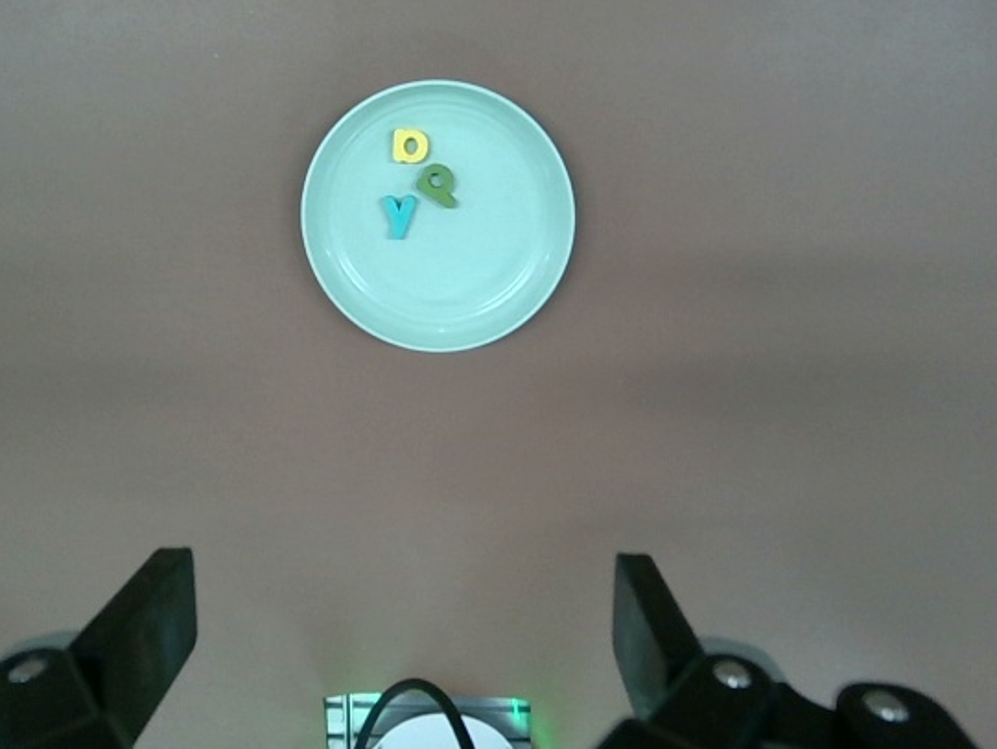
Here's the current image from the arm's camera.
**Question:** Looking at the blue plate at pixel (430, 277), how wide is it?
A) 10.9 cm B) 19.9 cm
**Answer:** B

